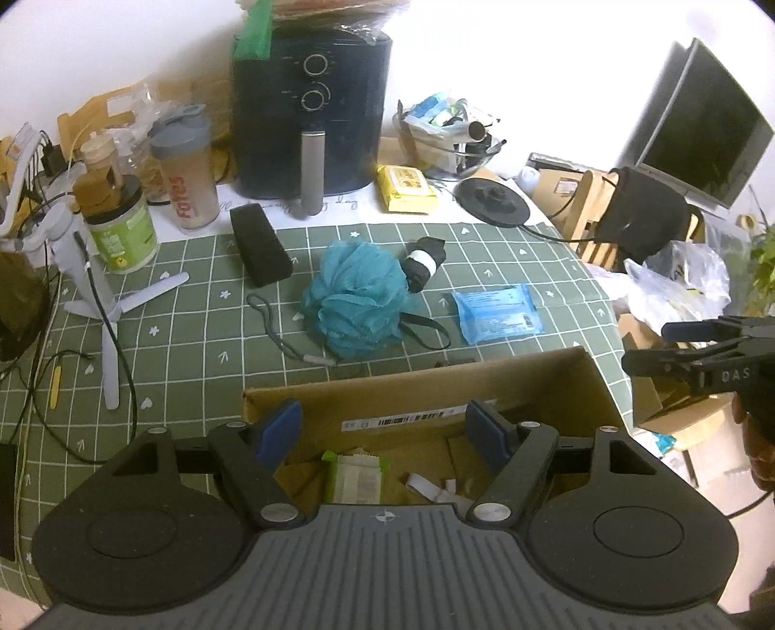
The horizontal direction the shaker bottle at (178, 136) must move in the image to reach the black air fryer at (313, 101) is right.
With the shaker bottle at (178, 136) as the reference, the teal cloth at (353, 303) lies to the right in the picture.
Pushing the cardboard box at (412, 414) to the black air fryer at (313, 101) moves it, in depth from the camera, farther
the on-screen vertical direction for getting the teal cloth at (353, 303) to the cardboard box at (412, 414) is down
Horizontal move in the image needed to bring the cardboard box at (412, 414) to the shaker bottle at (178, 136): left.
